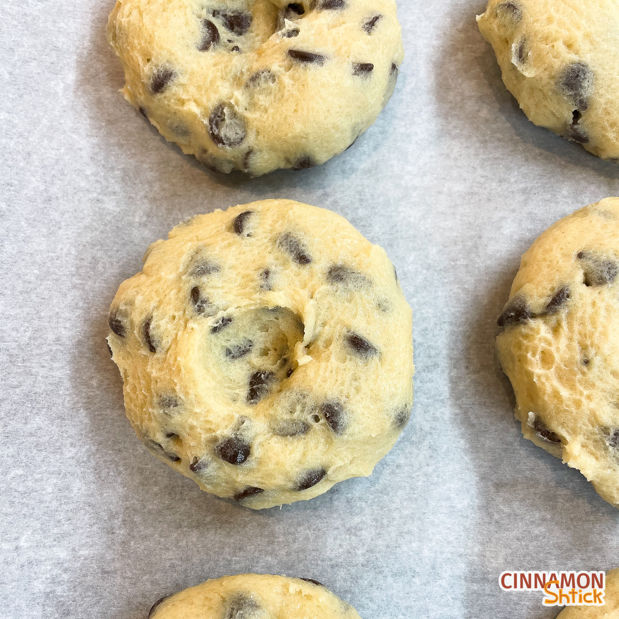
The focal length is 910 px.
1. How far back from the lens is the chocolate chip at <577, 82>? A rough figure will do.
261 mm.
2. Say the depth of the spot at <127, 267>. A rough figure will do.
280 mm.
3. depth of the spot at <481, 190>
A rough figure will do.
286 mm.
4. Let me know the depth of the spot at <122, 35>. A rough figure will do.
269 mm.
5. I want to know how far the spot at <290, 99> is from the camera. A rough figure will do.
261 mm.
6. How much is the distance from the chocolate chip at <577, 82> to the spot at <122, 35>? A rough figure will do.
133 mm.
